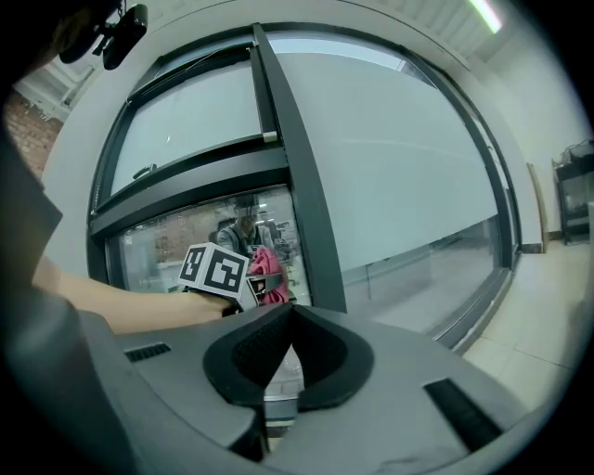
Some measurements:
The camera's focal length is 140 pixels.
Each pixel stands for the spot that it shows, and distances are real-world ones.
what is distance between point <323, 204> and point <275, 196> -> Straight line: 0.177 m.
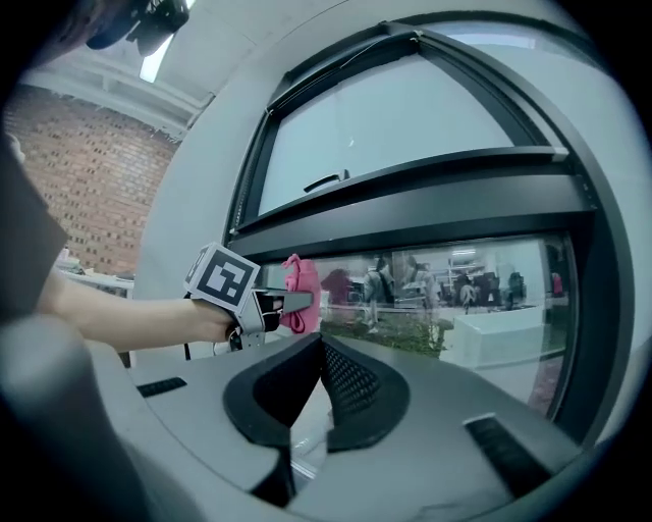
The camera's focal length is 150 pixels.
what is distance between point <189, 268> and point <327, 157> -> Straight line: 0.544 m.
